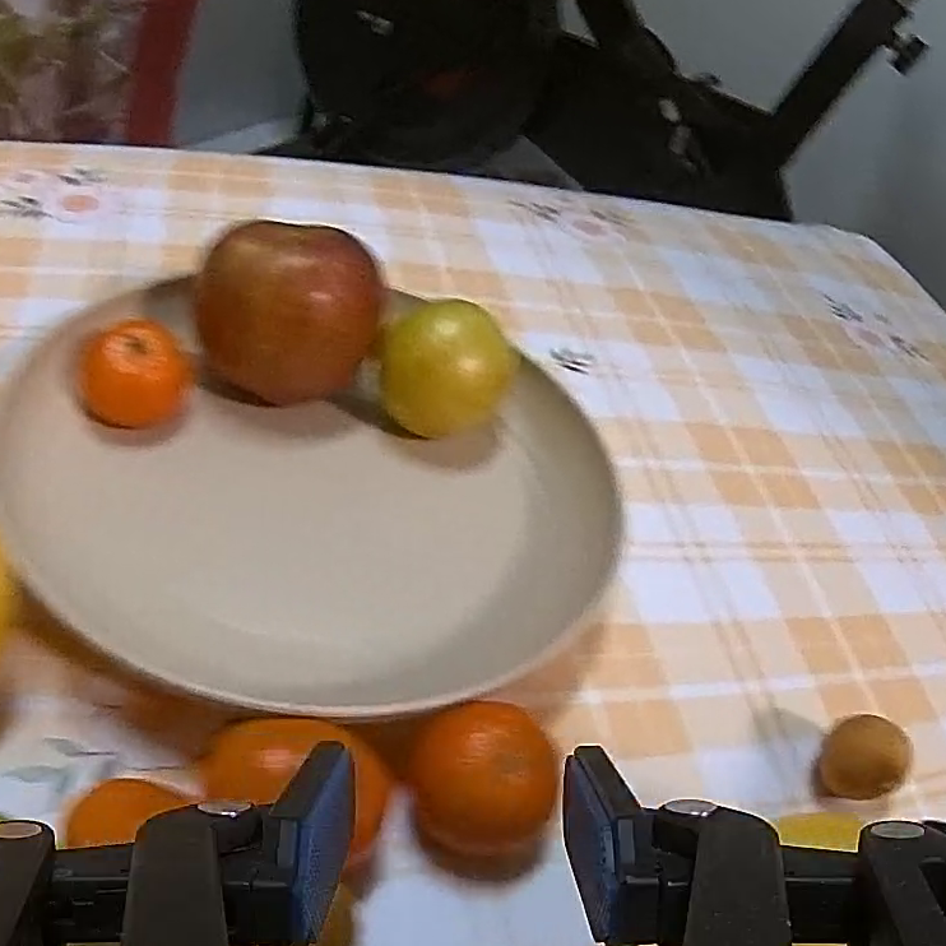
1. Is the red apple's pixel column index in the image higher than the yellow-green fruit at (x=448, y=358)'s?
No
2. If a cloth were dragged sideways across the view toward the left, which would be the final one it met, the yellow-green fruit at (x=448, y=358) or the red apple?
The red apple
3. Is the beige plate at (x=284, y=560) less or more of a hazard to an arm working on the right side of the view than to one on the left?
Less
